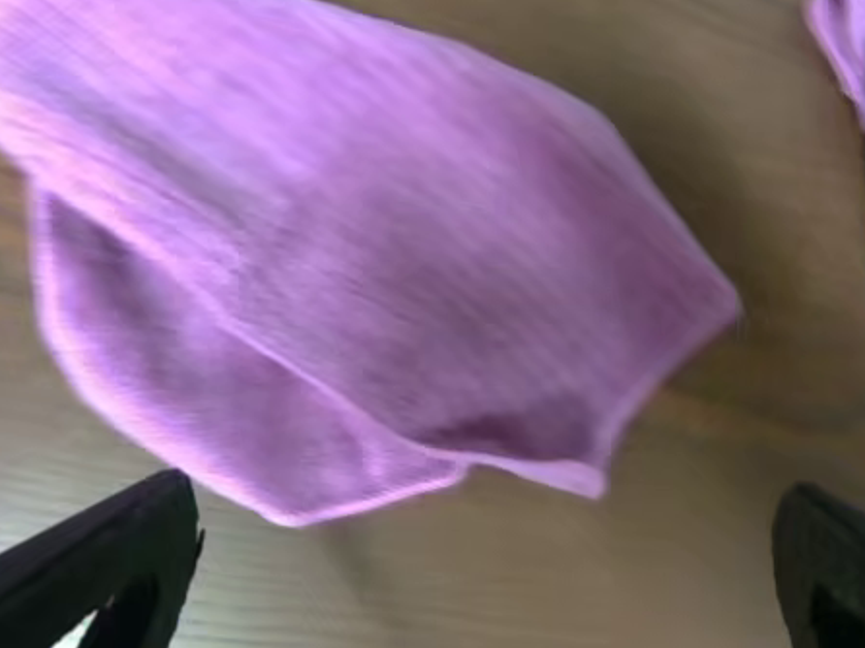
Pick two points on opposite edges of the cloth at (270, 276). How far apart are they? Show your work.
Real size ≈ 18.7 cm
Endpoints: (208, 484), (351, 13)
Size in pixels = √((351 − 208)² + (484 − 13)²) = 492 px
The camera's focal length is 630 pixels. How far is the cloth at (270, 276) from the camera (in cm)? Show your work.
Distance = focal length × real size / size in pixels = 630 × 18.7 / 492 = 23.9 cm
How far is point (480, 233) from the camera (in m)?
0.251
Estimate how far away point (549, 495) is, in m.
0.238
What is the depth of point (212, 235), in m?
0.218
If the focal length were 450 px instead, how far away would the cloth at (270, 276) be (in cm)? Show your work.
Distance = focal length × real size / size in pixels = 450 × 18.7 / 492 = 17.1 cm
